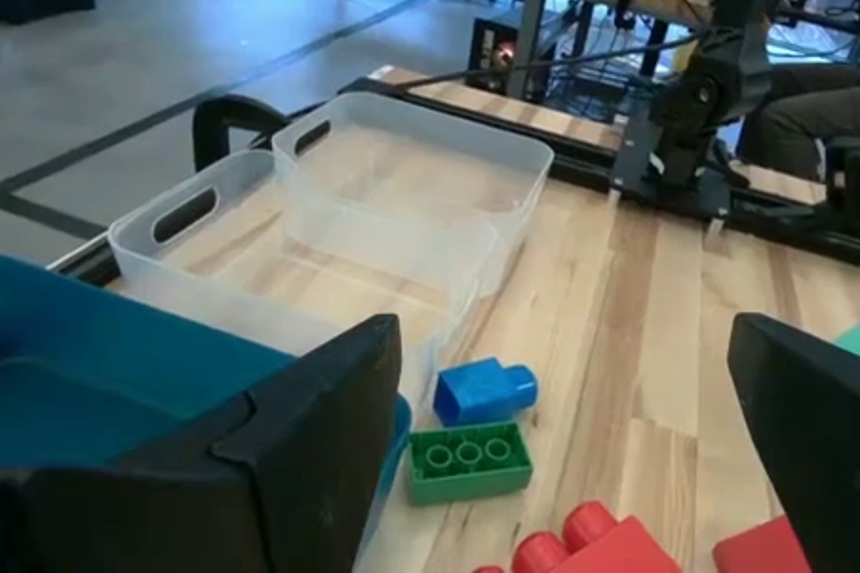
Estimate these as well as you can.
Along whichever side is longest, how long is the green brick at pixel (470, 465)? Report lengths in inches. Approximately 2.5 in.
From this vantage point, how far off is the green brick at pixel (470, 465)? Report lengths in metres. Roughly 0.324 m.
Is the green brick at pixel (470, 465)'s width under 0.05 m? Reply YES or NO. YES
